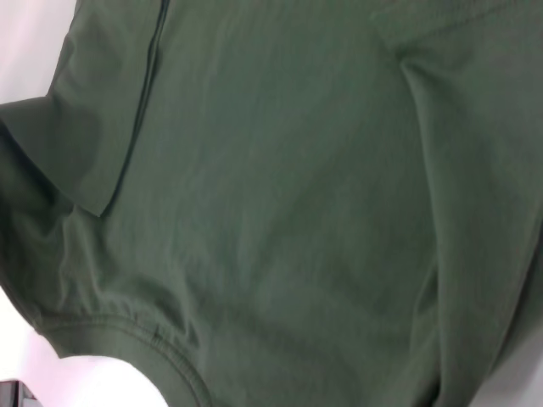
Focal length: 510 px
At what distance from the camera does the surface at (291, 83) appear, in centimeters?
29.3 centimeters or so.
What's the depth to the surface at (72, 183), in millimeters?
404 millimeters, roughly.
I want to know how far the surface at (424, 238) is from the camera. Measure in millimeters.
Roughly 225 millimeters from the viewpoint.
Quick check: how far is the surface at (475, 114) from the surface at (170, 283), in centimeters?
Approximately 20.1 centimeters.
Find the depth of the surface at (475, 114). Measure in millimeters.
Roughly 224 millimeters.
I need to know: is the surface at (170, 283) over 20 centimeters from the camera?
yep
